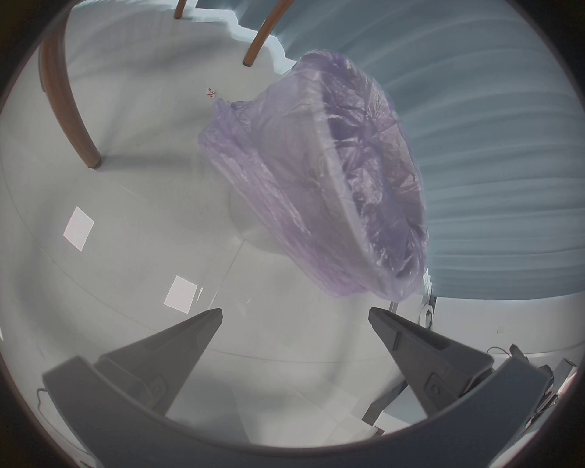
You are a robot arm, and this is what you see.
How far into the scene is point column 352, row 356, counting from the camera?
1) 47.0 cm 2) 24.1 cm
1) 47.0 cm
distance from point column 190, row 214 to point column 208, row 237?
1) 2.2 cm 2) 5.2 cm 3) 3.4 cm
2) 5.2 cm
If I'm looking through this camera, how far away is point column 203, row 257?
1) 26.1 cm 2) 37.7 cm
1) 26.1 cm
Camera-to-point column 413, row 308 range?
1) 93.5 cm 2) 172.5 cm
1) 93.5 cm
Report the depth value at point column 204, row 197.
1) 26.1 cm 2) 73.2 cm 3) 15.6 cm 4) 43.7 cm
1) 26.1 cm
